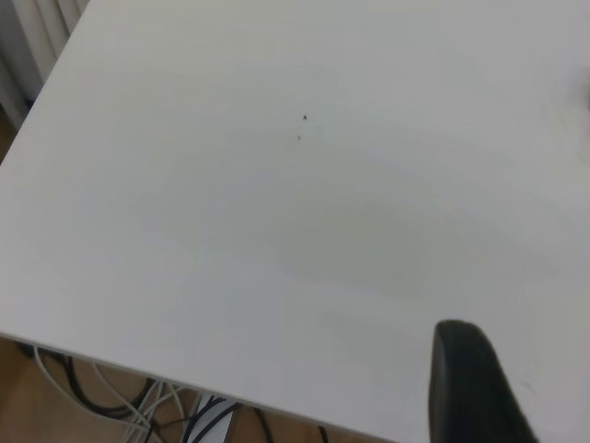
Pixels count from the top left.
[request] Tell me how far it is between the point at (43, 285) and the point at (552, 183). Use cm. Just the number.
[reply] 38.9
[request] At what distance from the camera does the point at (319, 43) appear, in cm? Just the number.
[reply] 59.0
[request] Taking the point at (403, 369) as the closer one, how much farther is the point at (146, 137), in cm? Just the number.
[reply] 8.3
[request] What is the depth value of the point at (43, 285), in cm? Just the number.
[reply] 48.8
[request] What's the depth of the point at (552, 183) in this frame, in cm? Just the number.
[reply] 52.8
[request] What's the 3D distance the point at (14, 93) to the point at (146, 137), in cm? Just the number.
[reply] 101.1
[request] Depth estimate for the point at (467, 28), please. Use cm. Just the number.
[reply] 59.8
